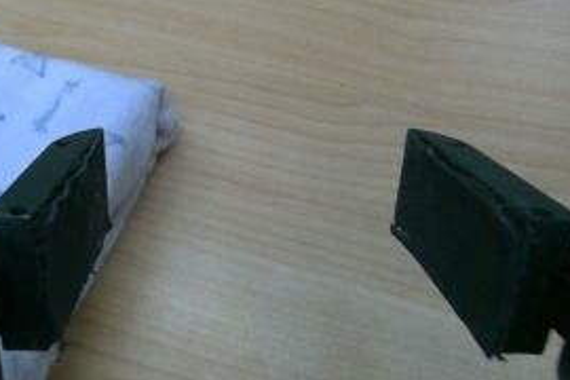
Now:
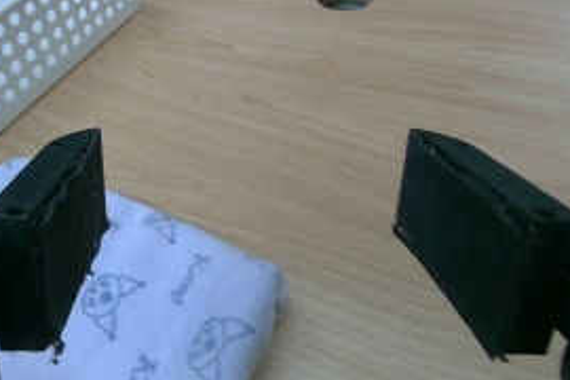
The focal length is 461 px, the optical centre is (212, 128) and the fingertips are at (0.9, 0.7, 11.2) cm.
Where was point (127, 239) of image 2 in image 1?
out of view
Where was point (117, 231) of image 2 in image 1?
out of view
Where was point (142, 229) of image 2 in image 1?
[7, 66]
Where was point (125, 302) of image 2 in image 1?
out of view
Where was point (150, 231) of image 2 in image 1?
[17, 67]
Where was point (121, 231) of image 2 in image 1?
out of view
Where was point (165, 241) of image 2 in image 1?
[33, 75]
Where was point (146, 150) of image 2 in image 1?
[27, 2]
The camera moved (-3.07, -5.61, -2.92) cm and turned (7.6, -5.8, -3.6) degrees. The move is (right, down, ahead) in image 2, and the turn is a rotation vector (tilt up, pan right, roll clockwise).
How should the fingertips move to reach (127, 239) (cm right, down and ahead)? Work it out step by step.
In image 1: out of view, so can't triangulate
Depth ≈ 22.9 cm
Right of the camera = (x - centre x) · depth / focal length = (127 - 212) · 22.9 / 461 = -4.2 cm
Down from the camera = (y - centre y) · depth / focal length = (239 - 128) · 22.9 / 461 = 5.5 cm
Offset = (right, down, depth) - fingertips = (-4.2, 5.5, 22.9) - (0.9, 0.7, 11.2) = (-5.1, 4.8, 11.7) cm
Would closing now pinch that exact spot? no
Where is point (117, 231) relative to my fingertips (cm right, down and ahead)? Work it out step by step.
In image 1: out of view, so can't triangulate
Depth ≈ 23.5 cm
Right of the camera = (x - centre x) · depth / focal length = (117 - 212) · 23.5 / 461 = -4.8 cm
Down from the camera = (y - centre y) · depth / focal length = (231 - 128) · 23.5 / 461 = 5.3 cm
Offset = (right, down, depth) - fingertips = (-4.8, 5.3, 23.5) - (0.9, 0.7, 11.2) = (-5.7, 4.6, 12.3) cm
Would closing now pinch that exact spot? no
